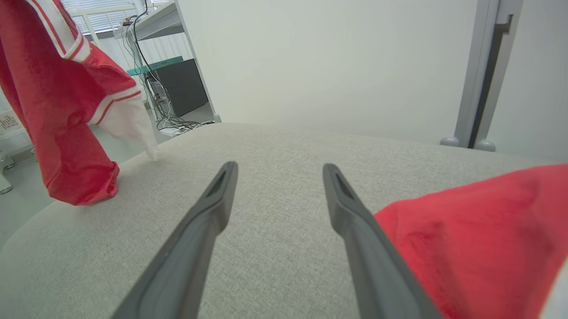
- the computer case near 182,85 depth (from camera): 194.1 cm
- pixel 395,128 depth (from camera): 58.7 cm
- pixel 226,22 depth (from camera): 76.3 cm
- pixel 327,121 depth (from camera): 71.0 cm
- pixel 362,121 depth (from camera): 63.3 cm
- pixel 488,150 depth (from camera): 47.6 cm
